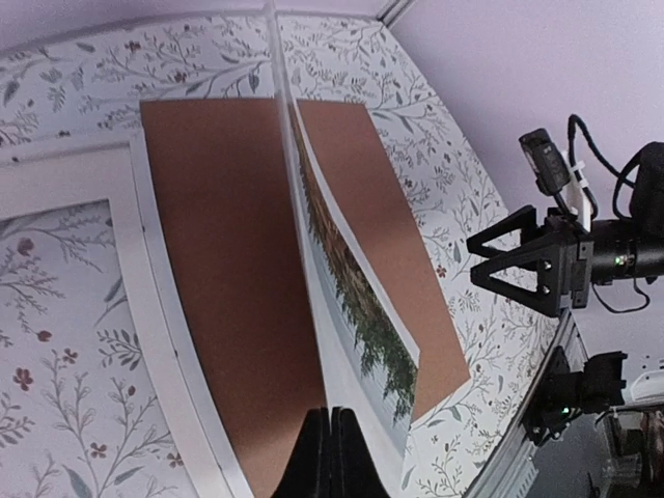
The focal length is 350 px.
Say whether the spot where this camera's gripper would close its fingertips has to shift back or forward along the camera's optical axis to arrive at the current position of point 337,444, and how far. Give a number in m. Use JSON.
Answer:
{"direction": "back", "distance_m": 0.020}

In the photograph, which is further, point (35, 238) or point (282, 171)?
point (282, 171)

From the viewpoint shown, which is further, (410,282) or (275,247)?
(410,282)

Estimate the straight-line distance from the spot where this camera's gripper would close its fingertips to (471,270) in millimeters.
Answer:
216

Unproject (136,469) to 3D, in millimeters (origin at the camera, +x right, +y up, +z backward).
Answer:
(-148, -173, -206)

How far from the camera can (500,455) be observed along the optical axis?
39.7 centimetres

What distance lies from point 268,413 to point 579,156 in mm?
620

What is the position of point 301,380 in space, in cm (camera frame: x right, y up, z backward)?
(-2.5, -12.2, -30.2)

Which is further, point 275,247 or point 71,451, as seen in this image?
point 275,247

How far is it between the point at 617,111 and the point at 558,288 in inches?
17.16

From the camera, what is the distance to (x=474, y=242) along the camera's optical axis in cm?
32.9

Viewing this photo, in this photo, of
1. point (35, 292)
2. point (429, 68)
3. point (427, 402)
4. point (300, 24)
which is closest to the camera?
point (35, 292)

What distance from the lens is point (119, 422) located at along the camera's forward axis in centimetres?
21.4

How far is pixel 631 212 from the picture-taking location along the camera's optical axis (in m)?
0.227

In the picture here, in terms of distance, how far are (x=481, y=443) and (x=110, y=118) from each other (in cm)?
57.5

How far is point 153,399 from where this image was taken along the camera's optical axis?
0.768ft

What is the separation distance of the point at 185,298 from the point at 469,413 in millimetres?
363

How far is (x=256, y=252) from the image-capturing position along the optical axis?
1.059ft

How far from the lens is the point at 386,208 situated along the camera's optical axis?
1.401ft

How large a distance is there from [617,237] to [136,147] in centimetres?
44.2

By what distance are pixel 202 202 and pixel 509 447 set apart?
515 mm

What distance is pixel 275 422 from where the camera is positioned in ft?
0.907

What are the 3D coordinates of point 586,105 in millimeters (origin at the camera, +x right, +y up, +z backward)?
(437, 235, -458)

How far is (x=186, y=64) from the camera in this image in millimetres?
349

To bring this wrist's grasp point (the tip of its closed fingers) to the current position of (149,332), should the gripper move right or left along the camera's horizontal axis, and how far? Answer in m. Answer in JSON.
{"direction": "left", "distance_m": 0.142}

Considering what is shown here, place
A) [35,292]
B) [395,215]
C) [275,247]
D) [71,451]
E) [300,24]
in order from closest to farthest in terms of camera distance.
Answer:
1. [71,451]
2. [35,292]
3. [275,247]
4. [395,215]
5. [300,24]

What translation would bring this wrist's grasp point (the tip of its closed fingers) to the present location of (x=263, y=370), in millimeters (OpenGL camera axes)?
(-57, -57, -194)
